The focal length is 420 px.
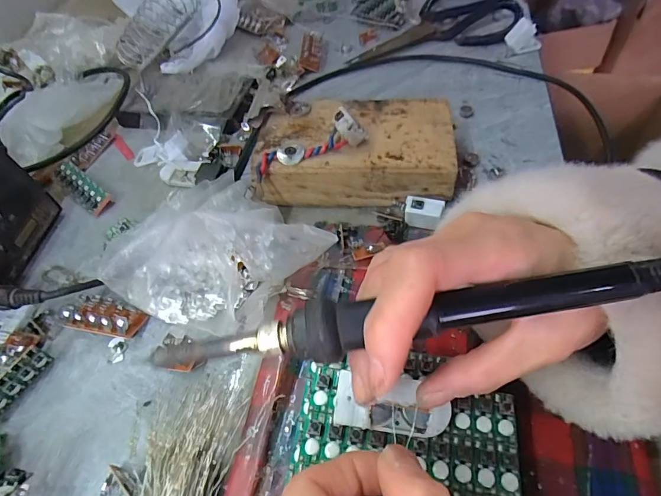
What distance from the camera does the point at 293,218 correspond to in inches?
12.34

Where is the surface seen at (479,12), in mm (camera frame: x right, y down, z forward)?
(170, -267, 474)

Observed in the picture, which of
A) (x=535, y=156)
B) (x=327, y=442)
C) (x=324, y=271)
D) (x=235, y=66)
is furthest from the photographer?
(x=235, y=66)

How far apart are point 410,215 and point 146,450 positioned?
0.21 meters

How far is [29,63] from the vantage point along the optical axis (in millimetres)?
484

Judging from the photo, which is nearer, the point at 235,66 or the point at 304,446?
the point at 304,446

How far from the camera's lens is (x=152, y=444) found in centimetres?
21.0

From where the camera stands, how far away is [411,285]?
0.430 feet

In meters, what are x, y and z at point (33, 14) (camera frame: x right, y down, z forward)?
(-0.395, -0.311, 0.556)

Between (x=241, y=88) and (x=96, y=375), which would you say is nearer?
(x=96, y=375)

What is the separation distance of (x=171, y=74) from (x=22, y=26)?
29.5cm

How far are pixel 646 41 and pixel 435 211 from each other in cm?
166.6

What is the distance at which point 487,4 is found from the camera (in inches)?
18.80

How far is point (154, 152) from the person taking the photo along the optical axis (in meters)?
0.36

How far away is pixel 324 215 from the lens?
0.31 metres

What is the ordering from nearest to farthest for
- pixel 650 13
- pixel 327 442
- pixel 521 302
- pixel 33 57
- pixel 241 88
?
pixel 521 302
pixel 327 442
pixel 241 88
pixel 33 57
pixel 650 13

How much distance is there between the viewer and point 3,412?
239 millimetres

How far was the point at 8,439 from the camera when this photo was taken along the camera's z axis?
0.757 ft

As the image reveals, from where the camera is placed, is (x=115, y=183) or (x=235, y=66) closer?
(x=115, y=183)

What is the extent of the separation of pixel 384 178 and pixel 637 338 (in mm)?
177

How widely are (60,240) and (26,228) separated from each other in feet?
0.07

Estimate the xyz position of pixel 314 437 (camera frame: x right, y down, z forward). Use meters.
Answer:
(-0.007, 0.086, 0.190)

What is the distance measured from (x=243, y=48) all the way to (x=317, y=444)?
42.4cm
